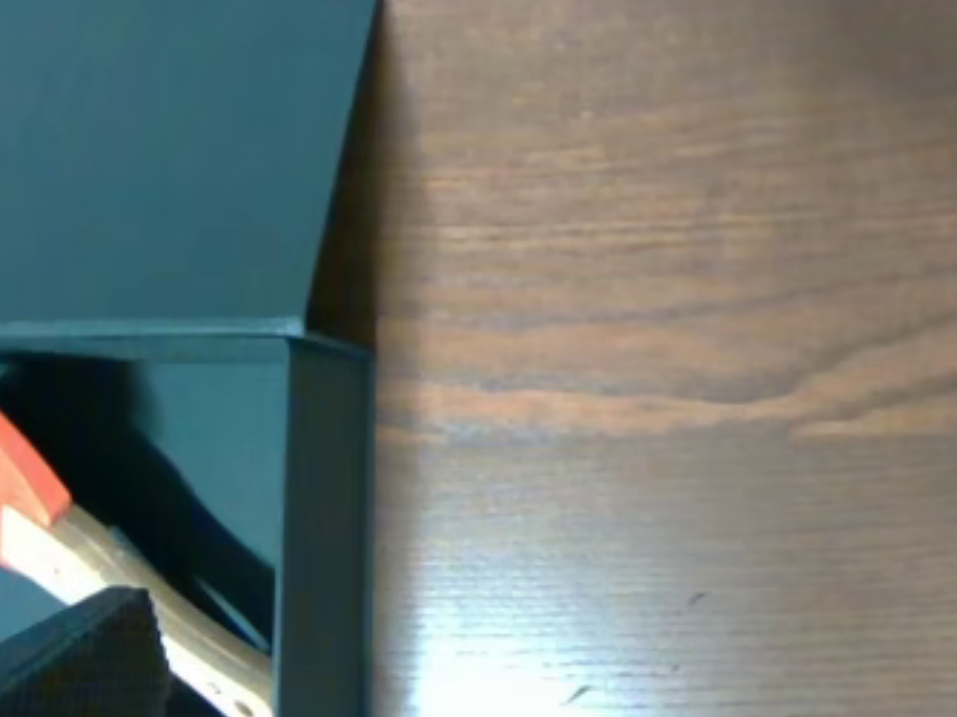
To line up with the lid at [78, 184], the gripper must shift left.
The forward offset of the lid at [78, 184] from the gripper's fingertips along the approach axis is 269 mm.
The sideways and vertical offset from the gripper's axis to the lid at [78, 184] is 199 mm to the left and 27 mm down.
